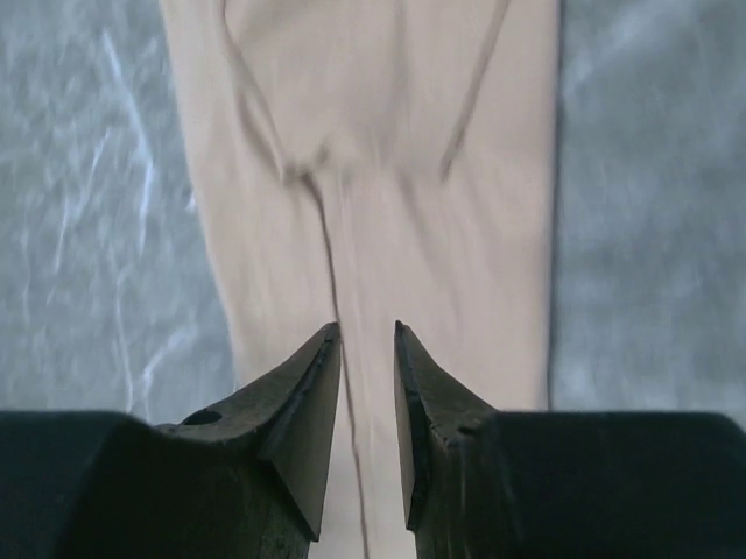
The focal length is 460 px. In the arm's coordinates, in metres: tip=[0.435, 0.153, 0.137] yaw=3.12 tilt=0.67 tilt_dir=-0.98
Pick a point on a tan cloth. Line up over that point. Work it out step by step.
Tan cloth: at (368, 139)
Spot straight below the gripper: (462, 245)
Offset right in the image ~ -0.055 m
Offset up in the image ~ 0.055 m
Image right, in the arm's axes = (cos(yaw), sin(yaw)) = (cos(3.12), sin(3.12)) = (-1.000, 0.022)
Image up, in the arm's axes = (-sin(yaw), cos(yaw)) = (-0.022, -1.000)
Move = offset right * image right + offset up * image up = -0.055 * (-1.000, 0.022) + 0.055 * (-0.022, -1.000) = (0.054, -0.056) m
Goal = tip + move = (0.435, 0.153) + (0.054, -0.056) = (0.489, 0.097) m
Distance to move = sqrt(0.054**2 + (-0.056)**2) = 0.078 m
Lined up before moving (within 0.02 m)? 0.078 >= 0.02, so no
